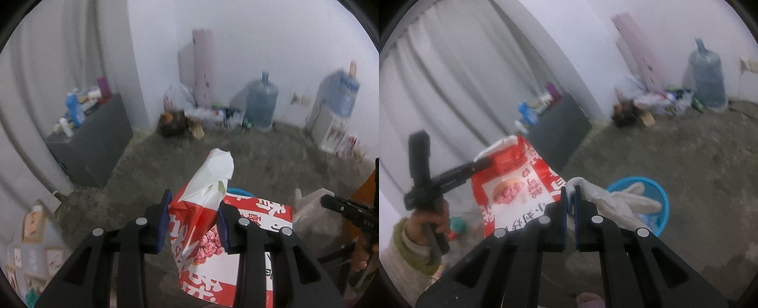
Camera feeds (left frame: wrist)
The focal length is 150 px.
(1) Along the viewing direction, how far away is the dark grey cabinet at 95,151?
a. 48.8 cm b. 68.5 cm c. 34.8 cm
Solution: b. 68.5 cm
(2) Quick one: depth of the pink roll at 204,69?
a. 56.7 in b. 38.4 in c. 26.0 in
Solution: b. 38.4 in
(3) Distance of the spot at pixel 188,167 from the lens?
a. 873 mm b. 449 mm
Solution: a. 873 mm
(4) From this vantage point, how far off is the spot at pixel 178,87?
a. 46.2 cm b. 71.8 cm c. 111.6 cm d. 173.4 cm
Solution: c. 111.6 cm
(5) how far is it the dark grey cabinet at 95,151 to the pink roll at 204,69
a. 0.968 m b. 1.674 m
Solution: a. 0.968 m
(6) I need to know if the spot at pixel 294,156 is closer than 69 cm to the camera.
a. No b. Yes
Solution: a. No
